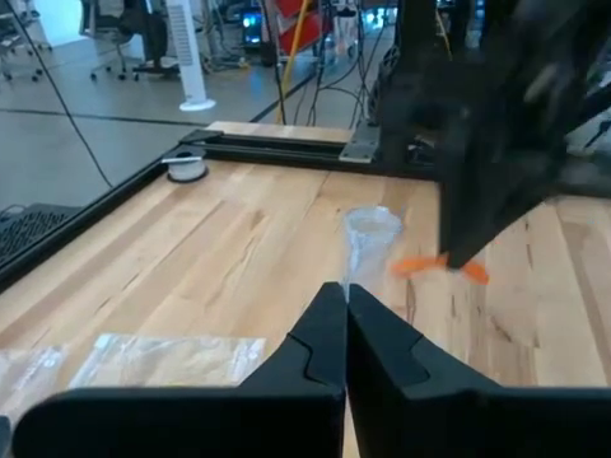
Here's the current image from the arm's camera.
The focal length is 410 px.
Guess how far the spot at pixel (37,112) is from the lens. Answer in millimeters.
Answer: 3772
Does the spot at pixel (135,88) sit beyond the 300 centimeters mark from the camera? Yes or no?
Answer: Yes
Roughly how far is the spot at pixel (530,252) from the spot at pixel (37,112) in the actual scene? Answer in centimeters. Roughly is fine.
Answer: 443
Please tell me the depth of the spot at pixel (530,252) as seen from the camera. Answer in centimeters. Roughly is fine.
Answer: 46
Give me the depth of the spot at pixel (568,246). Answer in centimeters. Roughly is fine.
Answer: 47
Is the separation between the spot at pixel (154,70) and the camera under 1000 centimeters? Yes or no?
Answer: Yes
